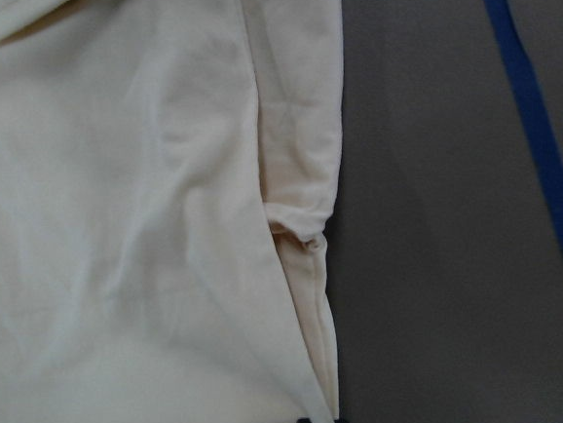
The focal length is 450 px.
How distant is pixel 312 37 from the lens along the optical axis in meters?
0.187

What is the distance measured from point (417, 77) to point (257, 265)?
0.103m

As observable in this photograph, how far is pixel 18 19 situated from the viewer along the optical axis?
206 millimetres

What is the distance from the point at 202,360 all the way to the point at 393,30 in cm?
16.4

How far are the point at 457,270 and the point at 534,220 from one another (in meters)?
0.036

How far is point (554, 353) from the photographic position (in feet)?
0.612

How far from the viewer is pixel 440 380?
196 millimetres

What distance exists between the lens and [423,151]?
18.6 cm

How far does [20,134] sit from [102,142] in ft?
0.138

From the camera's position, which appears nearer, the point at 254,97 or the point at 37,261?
the point at 254,97

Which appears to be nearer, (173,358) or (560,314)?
(560,314)

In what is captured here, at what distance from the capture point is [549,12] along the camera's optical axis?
0.565ft

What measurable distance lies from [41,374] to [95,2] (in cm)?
18.0

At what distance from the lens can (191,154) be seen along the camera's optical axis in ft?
0.643

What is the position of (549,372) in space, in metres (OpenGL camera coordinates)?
(0.112, -0.067, -0.188)

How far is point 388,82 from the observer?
185 mm

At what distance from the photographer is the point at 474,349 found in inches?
7.56

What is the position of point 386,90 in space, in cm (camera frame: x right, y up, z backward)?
(4.3, 5.0, -18.6)

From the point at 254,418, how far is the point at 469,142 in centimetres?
14.7

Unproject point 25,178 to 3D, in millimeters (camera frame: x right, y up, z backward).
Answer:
(-123, 16, -216)

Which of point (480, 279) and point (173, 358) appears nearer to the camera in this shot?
point (480, 279)
